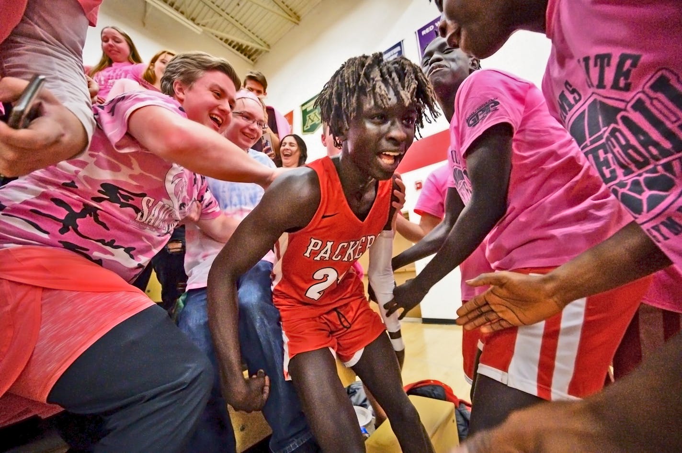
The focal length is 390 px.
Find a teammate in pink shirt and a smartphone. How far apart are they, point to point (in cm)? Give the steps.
Teammate in pink shirt: pixel (522, 236), depth ≈ 103.2 cm
Smartphone: pixel (27, 105), depth ≈ 70.4 cm
Gap in the image plane ≈ 108.3 cm
Depth gap = 103.2 - 70.4 = 32.8 cm
Straight-line distance = sqrt(gap in the image plane^2 + depth gap^2) = sqrt(108.3^2 + 32.8^2) = 113.2 cm
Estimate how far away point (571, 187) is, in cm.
100.8
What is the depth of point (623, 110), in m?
0.690
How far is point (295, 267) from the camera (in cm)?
132.7
